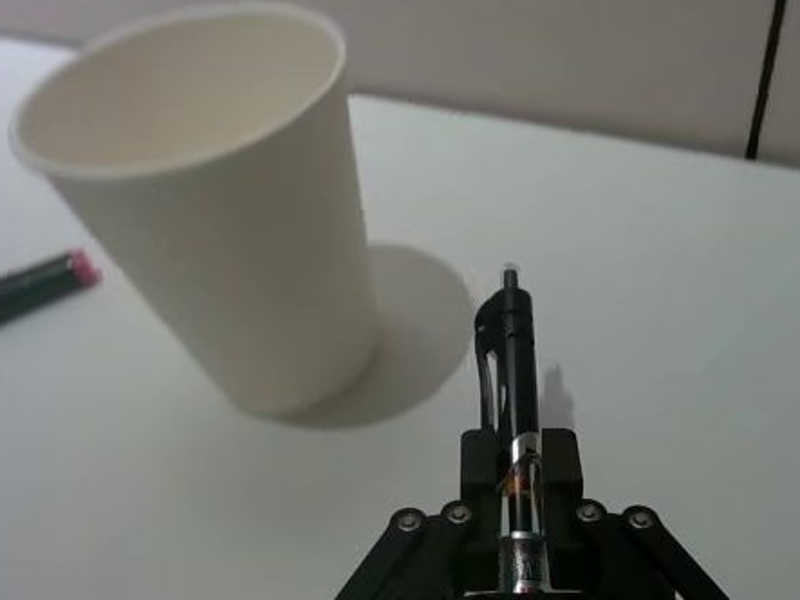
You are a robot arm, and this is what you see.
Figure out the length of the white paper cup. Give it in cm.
12.1 centimeters
